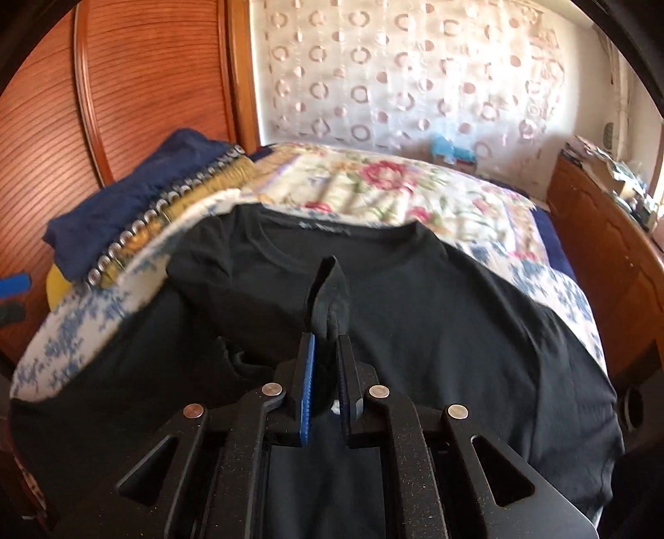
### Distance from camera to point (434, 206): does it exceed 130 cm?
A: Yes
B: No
B

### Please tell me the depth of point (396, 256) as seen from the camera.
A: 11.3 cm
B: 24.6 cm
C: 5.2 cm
B

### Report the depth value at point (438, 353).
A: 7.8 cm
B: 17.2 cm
B

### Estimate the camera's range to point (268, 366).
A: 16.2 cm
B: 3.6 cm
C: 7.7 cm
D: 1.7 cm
A

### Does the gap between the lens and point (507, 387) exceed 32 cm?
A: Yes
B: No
B

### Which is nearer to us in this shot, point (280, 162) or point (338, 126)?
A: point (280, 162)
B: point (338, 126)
A

